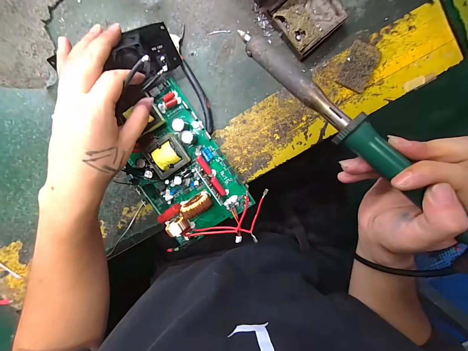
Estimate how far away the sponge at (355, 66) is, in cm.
31.0
